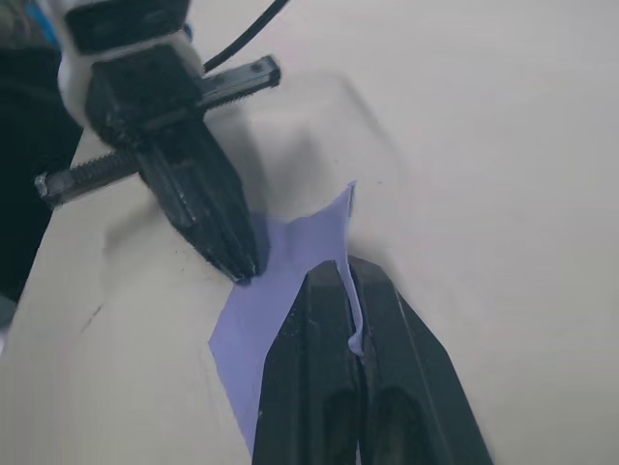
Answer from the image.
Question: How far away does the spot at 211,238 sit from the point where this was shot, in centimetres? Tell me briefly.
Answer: The spot at 211,238 sits about 14.4 cm away.

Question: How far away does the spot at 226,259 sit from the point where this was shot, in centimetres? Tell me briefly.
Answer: The spot at 226,259 sits about 14.7 cm away.

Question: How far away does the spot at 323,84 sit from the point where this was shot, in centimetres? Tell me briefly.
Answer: The spot at 323,84 sits about 22.9 cm away.

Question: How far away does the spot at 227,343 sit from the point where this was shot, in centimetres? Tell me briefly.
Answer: The spot at 227,343 sits about 14.1 cm away.

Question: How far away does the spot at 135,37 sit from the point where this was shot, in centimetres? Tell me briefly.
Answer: The spot at 135,37 sits about 13.7 cm away.

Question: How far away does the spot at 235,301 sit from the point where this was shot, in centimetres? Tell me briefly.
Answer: The spot at 235,301 sits about 15.2 cm away.

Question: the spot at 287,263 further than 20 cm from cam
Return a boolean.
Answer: False

